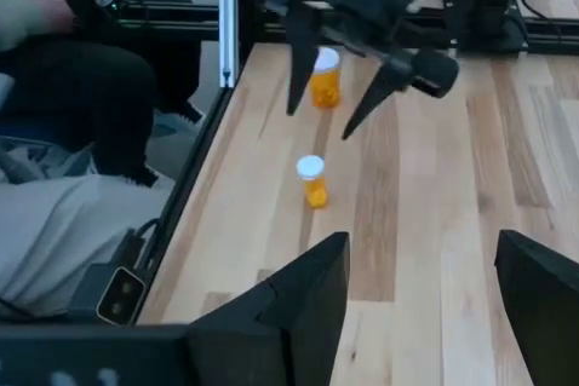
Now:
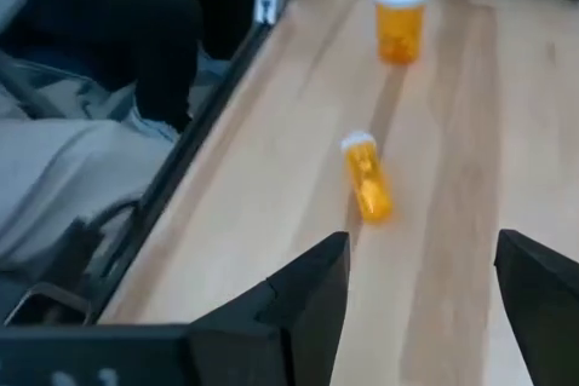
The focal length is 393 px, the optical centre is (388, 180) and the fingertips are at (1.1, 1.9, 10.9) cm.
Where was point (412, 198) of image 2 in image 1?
[344, 190]
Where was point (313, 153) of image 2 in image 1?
[276, 172]
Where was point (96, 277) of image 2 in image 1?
[141, 271]
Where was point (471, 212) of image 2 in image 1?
[382, 195]
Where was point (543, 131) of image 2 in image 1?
[426, 141]
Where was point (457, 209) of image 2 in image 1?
[373, 195]
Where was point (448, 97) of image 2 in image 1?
[363, 126]
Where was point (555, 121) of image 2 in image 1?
[433, 135]
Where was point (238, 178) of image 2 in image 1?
[226, 195]
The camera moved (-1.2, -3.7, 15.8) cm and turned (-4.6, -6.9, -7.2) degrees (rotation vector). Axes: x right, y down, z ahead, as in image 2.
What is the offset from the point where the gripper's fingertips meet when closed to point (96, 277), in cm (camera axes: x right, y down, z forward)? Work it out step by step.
Match in image 1: (141, 271)
Lens distortion: small
With the camera's turn undone = (141, 271) rotated by (4.6, 6.9, 7.2) degrees = (198, 207)
Parallax in x = 198 - 96 = 102 px
Pixels from centre = 198 - 388 = -190 px
Depth = (focal length * move right - pixels from centre * move ahead) / parallax = (393 * (-1.2) - (-190) * 15.8) / 102 = (-471.6 - (-3002)) / 102 = 2530.4 / 102 = 24.8 cm
Right of the camera: about -18.7 cm
Down from the camera: about 6.2 cm
From the fingertips = (right, down, depth) - fingertips = (-18.7, 6.2, 24.8) - (1.1, 1.9, 10.9) = (-19.8, 4.3, 13.9) cm
Between the fingers? no
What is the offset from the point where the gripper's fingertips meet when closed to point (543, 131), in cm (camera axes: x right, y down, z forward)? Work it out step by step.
Match in image 1: (426, 141)
Lens distortion: small
With the camera's turn undone = (426, 141) rotated by (4.6, 6.9, 7.2) degrees = (482, 116)
Parallax in x = 482 - 543 = -61 px
Pixels from centre = 482 - 388 = 94 px
Depth = (focal length * move right - pixels from centre * move ahead) / parallax = (393 * (-1.2) - 94 * 15.8) / (-61) = (-471.6 - 1485.2) / (-61) = -1956.8 / (-61) = 32.1 cm
Right of the camera = (x - centre x) * depth / focal length = (543 - 388) * 32.1 / 393 = 12.7 cm
Down from the camera = (y - centre y) * depth / focal length = (131 - 180) * 32.1 / 393 = -4.0 cm
From the fingertips = (right, down, depth) - fingertips = (12.7, -4.0, 32.1) - (1.1, 1.9, 10.9) = (11.6, -5.9, 21.2) cm
Between the fingers? no
